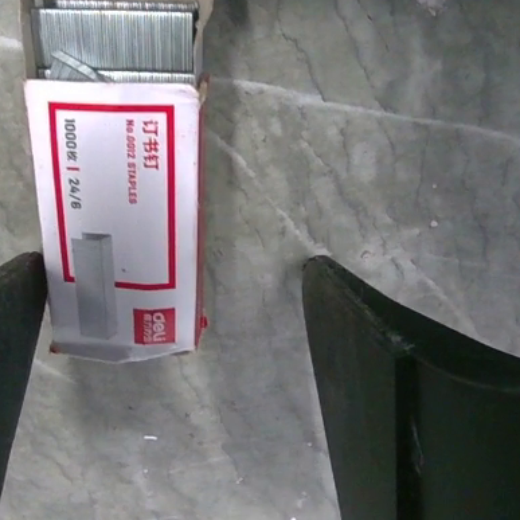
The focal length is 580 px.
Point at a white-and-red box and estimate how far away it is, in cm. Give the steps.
Pixel: (116, 131)
Edges: (31, 141), (202, 141)
Apparent span = 202 - 31 = 171 px
Physical span ≈ 3.7 cm
Distance = focal length · physical span / apparent span = 580 · 3.7 / 171 = 12.5 cm
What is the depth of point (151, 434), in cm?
17.4
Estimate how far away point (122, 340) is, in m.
0.14
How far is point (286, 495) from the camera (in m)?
0.18
